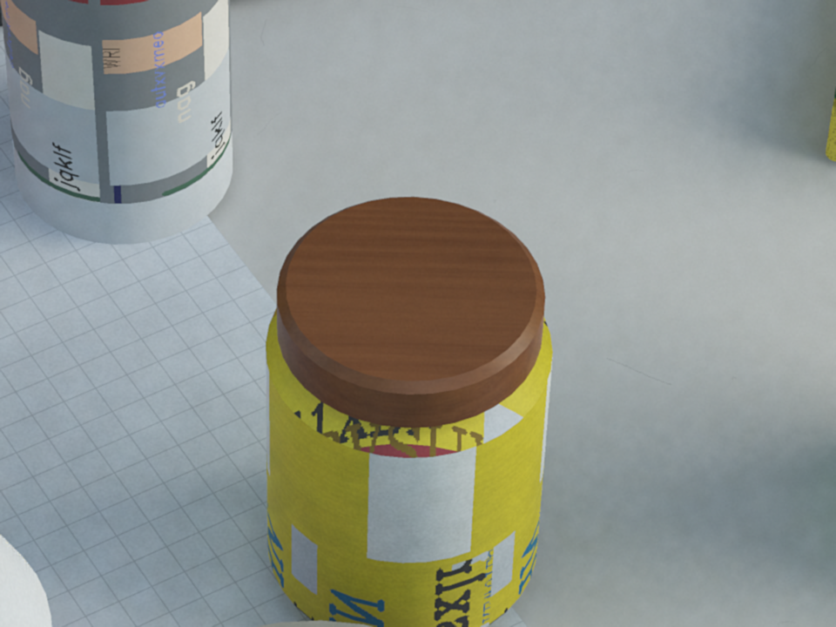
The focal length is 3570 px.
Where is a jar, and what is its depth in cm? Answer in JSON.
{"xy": [407, 416], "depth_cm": 76.2}
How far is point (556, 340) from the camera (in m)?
0.896
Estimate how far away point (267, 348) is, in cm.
78.8
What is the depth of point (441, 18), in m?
0.974
